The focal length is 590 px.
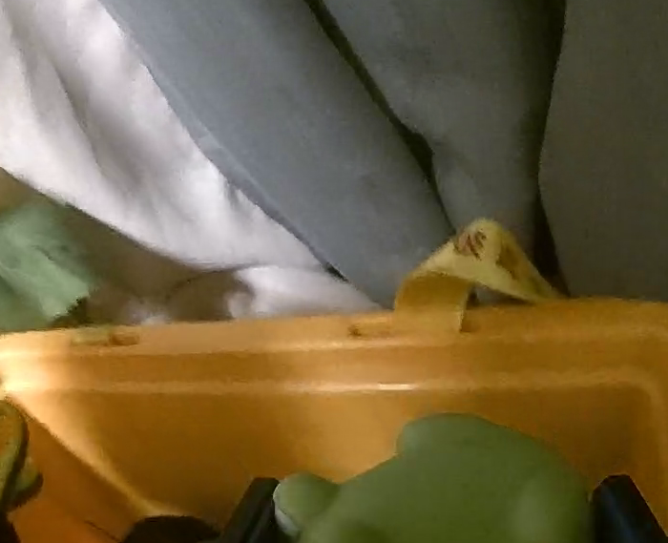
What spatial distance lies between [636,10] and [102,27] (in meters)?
0.276

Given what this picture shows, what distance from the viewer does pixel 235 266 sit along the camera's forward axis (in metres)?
0.348

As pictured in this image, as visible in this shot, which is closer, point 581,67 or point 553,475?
point 553,475

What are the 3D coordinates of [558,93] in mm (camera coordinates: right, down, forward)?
(64, -54, 160)

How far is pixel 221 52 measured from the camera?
0.190 meters

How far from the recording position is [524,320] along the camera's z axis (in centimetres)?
16.2

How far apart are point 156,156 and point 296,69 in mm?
158

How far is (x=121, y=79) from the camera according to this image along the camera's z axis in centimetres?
30.4

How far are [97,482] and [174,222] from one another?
0.473 feet

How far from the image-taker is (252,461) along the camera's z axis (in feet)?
0.719

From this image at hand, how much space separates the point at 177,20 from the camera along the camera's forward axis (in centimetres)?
18.5

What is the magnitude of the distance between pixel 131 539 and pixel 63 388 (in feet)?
0.233

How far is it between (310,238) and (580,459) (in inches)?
5.70

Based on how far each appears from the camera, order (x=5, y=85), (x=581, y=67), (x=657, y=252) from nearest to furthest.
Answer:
(x=581, y=67)
(x=657, y=252)
(x=5, y=85)

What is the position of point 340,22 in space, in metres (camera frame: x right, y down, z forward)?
(-0.001, -0.084, 0.187)

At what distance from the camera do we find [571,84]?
15.1cm

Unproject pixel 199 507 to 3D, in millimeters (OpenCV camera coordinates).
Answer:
(-67, 108, 258)

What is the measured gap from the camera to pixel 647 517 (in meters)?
0.085

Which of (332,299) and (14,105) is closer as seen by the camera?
(14,105)

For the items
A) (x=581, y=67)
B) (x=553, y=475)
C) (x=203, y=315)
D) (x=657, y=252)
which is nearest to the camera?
(x=553, y=475)

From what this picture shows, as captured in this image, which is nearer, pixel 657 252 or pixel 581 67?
pixel 581 67

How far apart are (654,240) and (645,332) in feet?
0.127

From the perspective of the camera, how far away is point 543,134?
197mm
